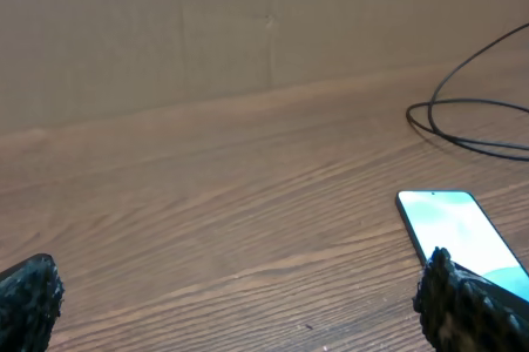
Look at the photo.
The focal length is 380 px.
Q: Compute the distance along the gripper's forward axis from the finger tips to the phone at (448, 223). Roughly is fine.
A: approx. 21 cm
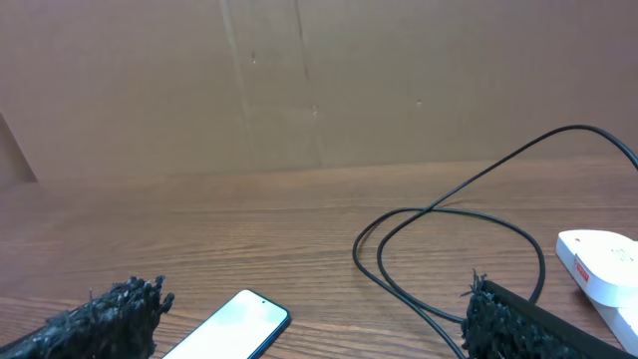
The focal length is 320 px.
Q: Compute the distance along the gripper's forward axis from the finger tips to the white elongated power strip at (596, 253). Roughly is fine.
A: approx. 17 cm
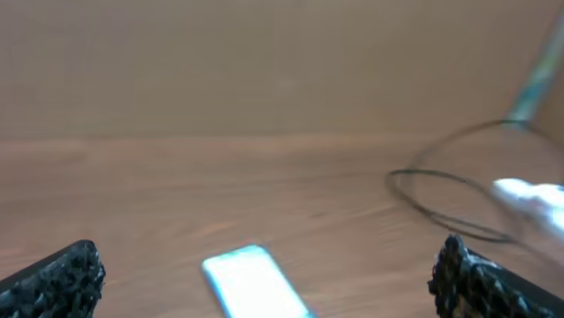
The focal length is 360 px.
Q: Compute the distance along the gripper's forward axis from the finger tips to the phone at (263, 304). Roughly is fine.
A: approx. 18 cm
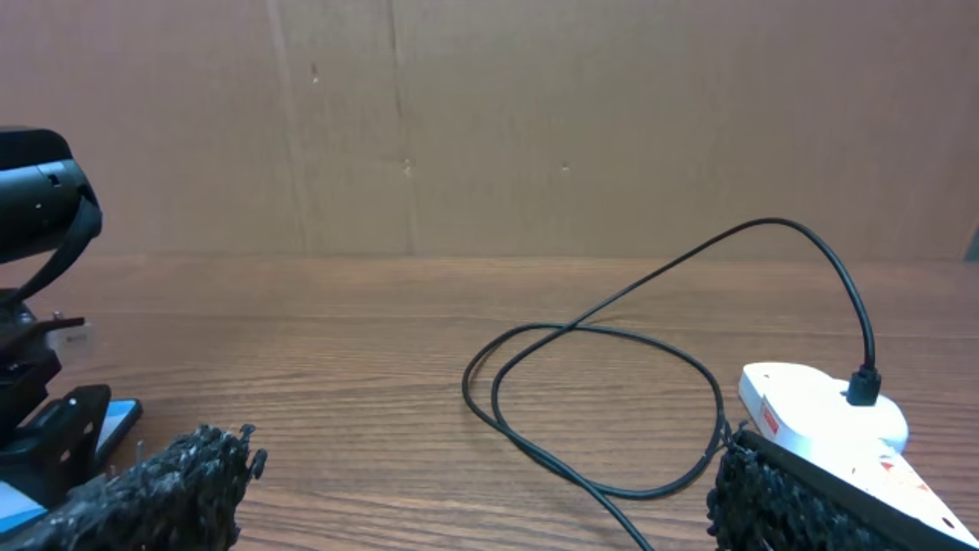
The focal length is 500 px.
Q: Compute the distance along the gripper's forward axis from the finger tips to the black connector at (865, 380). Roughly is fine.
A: approx. 17 cm
